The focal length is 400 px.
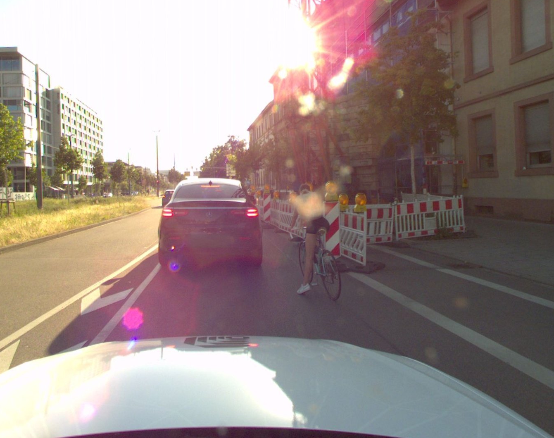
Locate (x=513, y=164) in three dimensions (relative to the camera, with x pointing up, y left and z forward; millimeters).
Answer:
(1811, -7393, 14278)

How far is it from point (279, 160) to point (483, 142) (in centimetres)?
1710

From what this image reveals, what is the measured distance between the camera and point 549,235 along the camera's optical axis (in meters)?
11.2

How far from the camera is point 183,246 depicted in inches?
275

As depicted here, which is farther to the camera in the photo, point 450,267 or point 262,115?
point 262,115

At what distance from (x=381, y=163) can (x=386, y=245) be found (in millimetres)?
9132

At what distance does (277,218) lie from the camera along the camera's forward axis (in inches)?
587

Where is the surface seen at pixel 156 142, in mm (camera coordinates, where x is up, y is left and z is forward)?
(13962, 22536, 70369)

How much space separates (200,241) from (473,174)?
12569 mm

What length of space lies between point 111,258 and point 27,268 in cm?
172

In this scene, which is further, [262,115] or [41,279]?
[262,115]

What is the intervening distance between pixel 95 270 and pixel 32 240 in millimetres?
4400

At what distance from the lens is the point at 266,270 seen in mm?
7606

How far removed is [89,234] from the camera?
41.8 feet

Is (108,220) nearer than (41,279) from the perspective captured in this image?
No

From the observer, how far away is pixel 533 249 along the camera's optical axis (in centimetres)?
947

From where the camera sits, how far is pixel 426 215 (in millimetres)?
12919

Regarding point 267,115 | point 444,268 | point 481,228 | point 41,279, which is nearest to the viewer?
point 41,279

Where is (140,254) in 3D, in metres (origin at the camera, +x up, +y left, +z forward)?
(-0.82, 3.23, 8.97)

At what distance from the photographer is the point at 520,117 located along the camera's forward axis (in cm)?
1390

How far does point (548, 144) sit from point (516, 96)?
181 centimetres

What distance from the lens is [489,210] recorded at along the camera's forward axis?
15769 millimetres

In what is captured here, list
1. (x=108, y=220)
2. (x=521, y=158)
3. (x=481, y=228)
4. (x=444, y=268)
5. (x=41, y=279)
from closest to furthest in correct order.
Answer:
(x=41, y=279), (x=444, y=268), (x=481, y=228), (x=521, y=158), (x=108, y=220)
